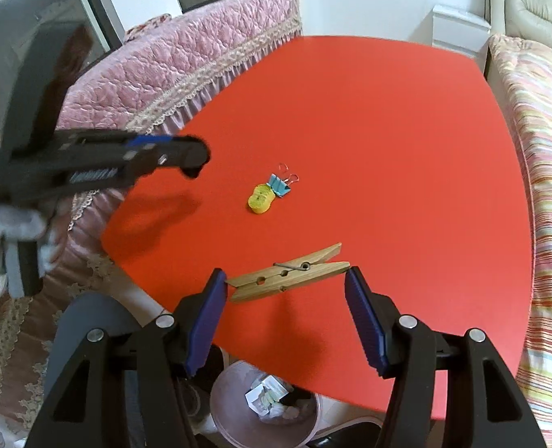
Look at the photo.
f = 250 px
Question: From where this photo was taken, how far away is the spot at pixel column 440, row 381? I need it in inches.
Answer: 5.2in.

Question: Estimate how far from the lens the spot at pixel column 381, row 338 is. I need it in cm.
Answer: 7.0cm.

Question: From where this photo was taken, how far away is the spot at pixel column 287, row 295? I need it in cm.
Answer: 20.7cm.

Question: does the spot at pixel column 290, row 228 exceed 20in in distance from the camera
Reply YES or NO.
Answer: NO.

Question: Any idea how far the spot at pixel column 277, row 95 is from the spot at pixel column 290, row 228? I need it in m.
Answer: 0.271m.

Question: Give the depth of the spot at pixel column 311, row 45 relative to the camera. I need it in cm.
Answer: 52.1cm.

